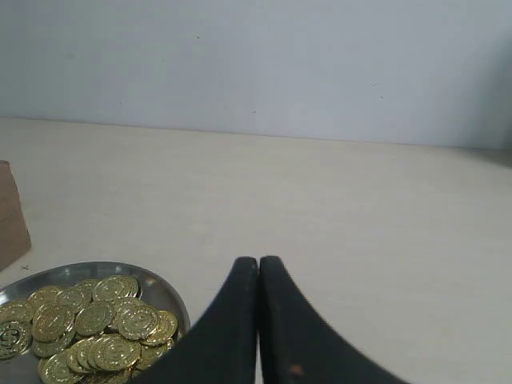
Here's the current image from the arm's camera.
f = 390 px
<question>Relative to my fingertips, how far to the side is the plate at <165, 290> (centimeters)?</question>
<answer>Roughly 8.6 cm to the left.</answer>
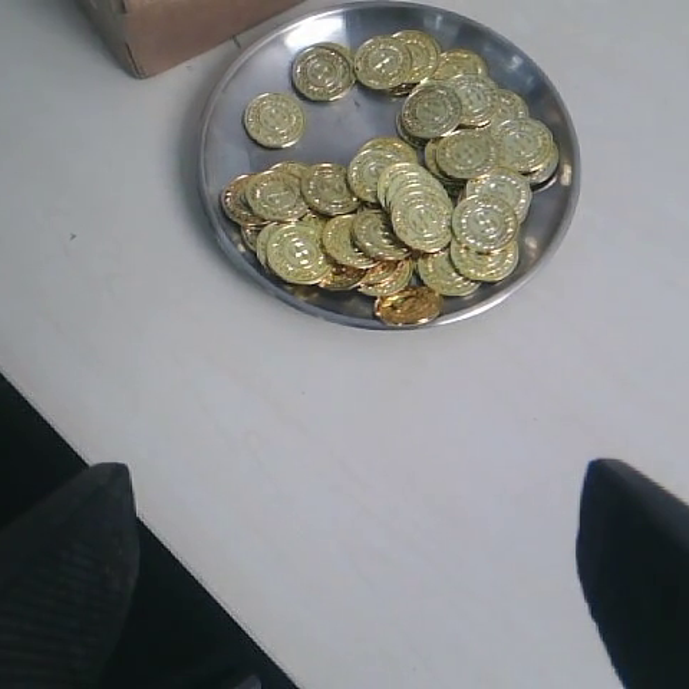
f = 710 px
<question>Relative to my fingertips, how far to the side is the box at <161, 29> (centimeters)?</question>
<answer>Roughly 10.3 cm to the left.</answer>
